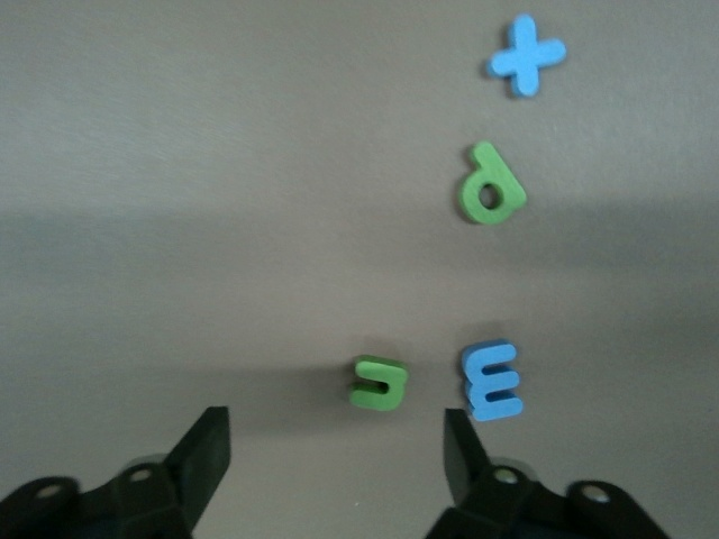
> If you flipped this picture across its vertical axis, on which side of the small green letter located at column 390, row 373 would the blue cross-shaped letter located at column 518, row 62 be: right or left?
left
> Pushing the blue cross-shaped letter located at column 518, row 62 from its left side in the image, would it travel toward the middle or the edge of the photo?
the edge
